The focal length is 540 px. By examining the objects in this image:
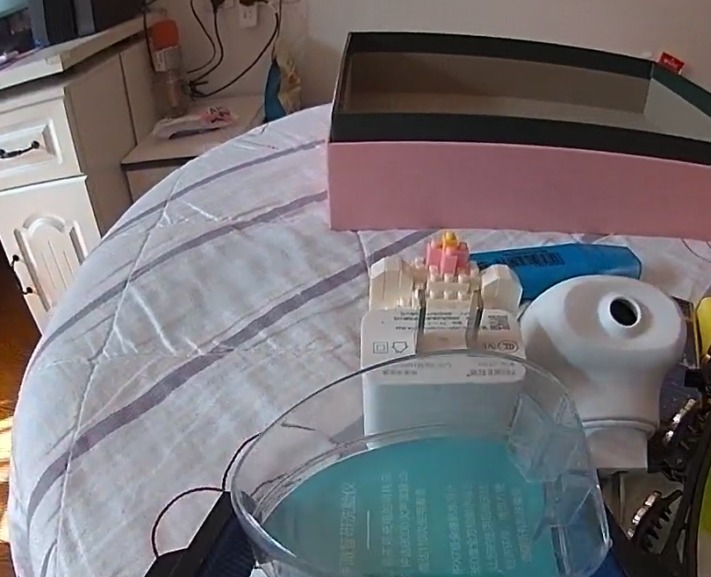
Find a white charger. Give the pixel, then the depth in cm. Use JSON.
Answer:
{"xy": [435, 370], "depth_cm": 12.4}

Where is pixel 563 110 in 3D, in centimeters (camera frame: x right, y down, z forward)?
(17.6, -16.1, 43.1)

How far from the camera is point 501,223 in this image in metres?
0.26

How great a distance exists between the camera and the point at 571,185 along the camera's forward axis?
24.9 cm

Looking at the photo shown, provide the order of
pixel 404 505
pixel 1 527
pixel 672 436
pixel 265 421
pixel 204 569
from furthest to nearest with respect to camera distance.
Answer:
pixel 1 527 → pixel 265 421 → pixel 672 436 → pixel 404 505 → pixel 204 569

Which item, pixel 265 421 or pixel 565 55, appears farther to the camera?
pixel 565 55

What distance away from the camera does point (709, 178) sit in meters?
0.24

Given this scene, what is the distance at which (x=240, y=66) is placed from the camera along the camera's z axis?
1365 mm

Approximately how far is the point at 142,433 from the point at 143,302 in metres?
0.07

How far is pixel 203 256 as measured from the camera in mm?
243

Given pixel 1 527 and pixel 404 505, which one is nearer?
pixel 404 505

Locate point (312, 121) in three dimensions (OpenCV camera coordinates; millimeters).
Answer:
(-34, -127, 397)

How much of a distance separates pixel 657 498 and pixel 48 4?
1.34 m

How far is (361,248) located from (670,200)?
16.5 cm

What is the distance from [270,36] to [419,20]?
387 millimetres

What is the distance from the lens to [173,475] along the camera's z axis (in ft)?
0.49

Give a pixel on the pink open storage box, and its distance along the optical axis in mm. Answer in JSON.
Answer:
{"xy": [558, 186], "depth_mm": 250}

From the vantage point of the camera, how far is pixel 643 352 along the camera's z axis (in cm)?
12.7

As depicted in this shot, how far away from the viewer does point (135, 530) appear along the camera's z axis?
0.440 ft
